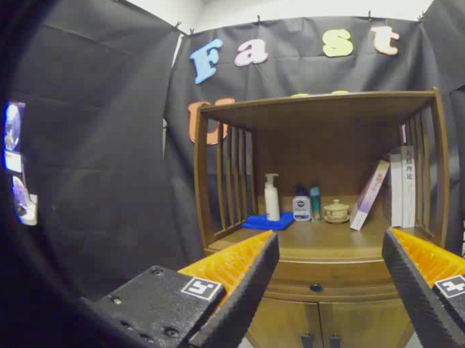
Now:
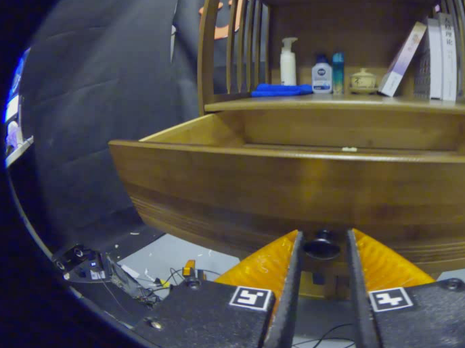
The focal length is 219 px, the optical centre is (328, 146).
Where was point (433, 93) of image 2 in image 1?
[394, 223]
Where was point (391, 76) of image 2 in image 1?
[358, 214]
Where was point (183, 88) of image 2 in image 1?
[176, 187]
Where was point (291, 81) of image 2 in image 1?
[275, 214]
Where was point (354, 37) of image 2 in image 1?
[327, 167]
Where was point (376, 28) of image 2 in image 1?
[347, 156]
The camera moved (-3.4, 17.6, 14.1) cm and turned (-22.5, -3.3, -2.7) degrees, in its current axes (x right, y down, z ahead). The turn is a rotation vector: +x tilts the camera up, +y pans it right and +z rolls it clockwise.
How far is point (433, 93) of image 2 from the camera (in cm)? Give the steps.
In image 1: (394, 223)
Lens distortion: too large to triangulate
Depth ≈ 46.6 cm
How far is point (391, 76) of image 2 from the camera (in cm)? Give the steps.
In image 1: (358, 214)
Lens distortion: too large to triangulate
Depth ≈ 47.9 cm
